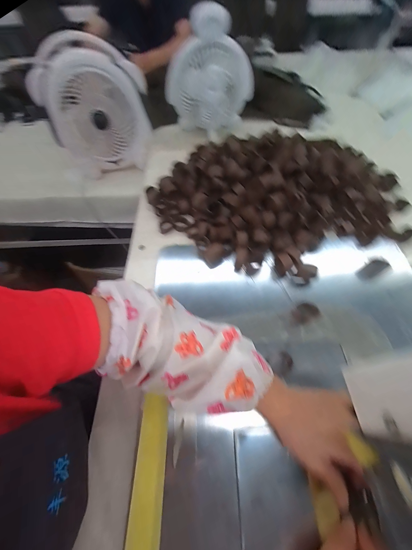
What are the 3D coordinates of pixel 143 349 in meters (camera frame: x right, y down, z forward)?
(-0.070, 0.083, 0.233)

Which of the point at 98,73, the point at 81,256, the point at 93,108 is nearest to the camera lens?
the point at 98,73

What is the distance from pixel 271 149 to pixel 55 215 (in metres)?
0.600

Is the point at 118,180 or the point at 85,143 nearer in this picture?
the point at 85,143

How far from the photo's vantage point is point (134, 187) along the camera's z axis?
58.3 cm

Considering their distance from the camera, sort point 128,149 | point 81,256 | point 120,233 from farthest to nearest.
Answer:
point 81,256 → point 120,233 → point 128,149

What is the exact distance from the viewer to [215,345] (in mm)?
242

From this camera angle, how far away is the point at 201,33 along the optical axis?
1.835 ft

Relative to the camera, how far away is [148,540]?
20.8 centimetres

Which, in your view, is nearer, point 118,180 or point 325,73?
point 118,180

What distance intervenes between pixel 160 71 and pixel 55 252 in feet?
3.474

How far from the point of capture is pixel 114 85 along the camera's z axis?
0.494m

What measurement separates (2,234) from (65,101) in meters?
0.521

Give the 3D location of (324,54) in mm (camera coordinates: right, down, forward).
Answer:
(633, -1173, 1100)

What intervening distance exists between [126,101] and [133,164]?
0.495 ft

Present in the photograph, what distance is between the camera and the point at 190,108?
623mm

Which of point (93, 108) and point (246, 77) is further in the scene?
point (246, 77)

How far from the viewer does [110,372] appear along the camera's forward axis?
24.4 centimetres

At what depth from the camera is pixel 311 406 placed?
216 mm

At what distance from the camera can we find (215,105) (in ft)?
2.176

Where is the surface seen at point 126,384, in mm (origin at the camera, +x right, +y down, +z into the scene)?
(-98, 134, 253)

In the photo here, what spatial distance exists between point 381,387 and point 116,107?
769 millimetres

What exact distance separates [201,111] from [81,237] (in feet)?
1.957
